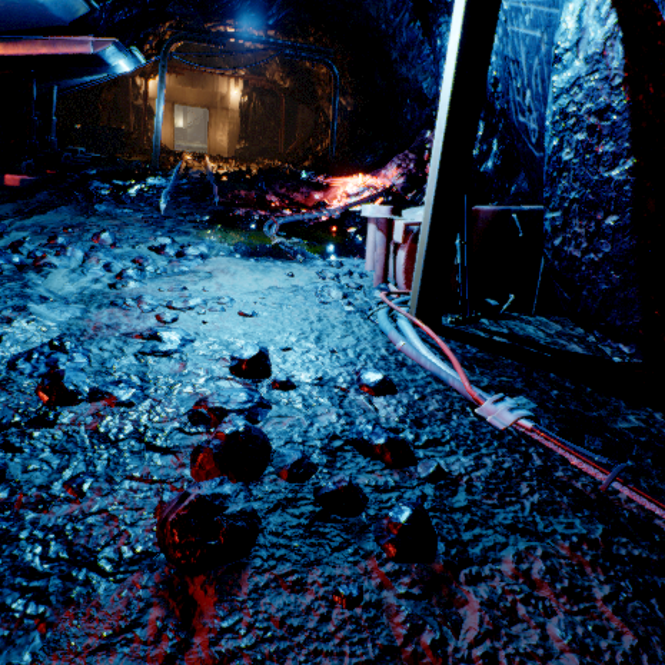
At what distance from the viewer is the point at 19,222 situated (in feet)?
15.1

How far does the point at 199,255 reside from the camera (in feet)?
14.7

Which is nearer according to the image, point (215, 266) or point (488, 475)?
point (488, 475)

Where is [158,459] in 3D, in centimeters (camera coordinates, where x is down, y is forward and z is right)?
(46, 155, -63)

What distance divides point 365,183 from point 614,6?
6.88m

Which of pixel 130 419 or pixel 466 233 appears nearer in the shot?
pixel 130 419

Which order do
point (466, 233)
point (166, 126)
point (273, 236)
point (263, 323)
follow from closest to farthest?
1. point (263, 323)
2. point (466, 233)
3. point (273, 236)
4. point (166, 126)

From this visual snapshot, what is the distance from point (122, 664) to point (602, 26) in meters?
3.37

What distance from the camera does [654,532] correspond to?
1.67 m

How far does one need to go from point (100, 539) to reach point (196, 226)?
5313 mm

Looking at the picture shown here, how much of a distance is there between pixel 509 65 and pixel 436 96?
575 cm

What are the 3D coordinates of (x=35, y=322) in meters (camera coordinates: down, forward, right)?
(-0.05, 2.38, -1.65)

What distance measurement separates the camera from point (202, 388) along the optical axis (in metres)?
2.05

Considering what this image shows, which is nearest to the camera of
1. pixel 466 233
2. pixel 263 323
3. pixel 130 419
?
pixel 130 419

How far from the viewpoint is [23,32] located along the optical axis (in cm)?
617

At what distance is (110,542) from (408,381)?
163 centimetres

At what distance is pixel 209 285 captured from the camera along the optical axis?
11.7 ft

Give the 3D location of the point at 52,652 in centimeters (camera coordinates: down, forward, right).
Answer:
(71, 91, -62)

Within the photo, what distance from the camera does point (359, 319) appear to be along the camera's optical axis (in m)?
3.24

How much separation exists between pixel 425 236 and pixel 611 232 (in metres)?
1.08

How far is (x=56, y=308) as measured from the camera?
2638mm

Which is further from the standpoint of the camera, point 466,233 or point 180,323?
point 466,233

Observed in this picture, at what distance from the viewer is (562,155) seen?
10.1 feet
